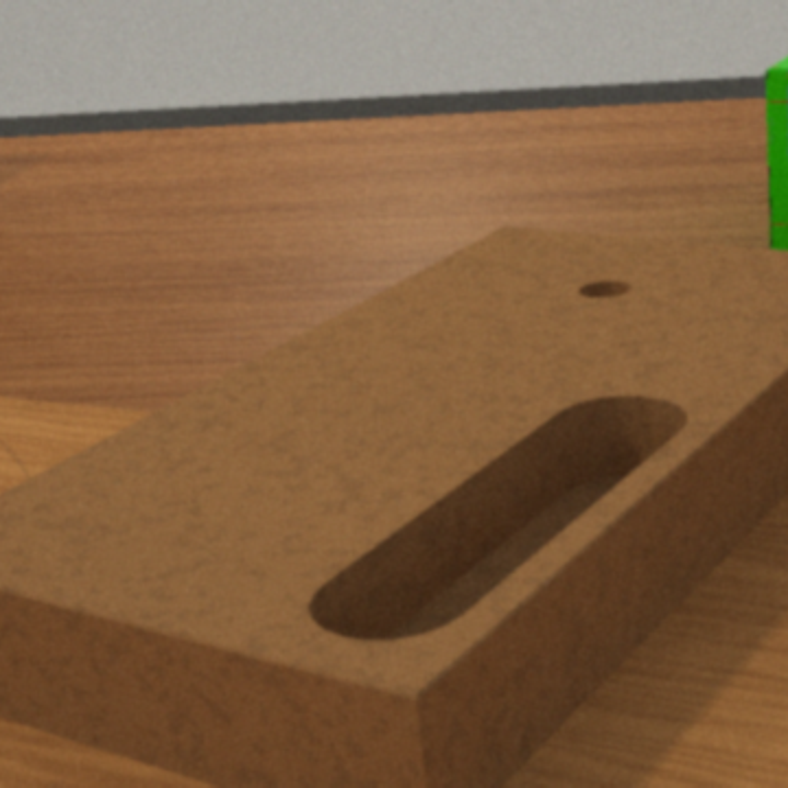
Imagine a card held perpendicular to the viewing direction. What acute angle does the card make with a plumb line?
Approx. 21°

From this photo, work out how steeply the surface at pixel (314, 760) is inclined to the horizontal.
Approx. 90°

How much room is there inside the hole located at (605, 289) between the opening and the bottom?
Approx. 0.4 centimeters

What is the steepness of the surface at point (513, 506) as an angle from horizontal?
Approx. 90°

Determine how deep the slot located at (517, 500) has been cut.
Approx. 1.8 centimeters

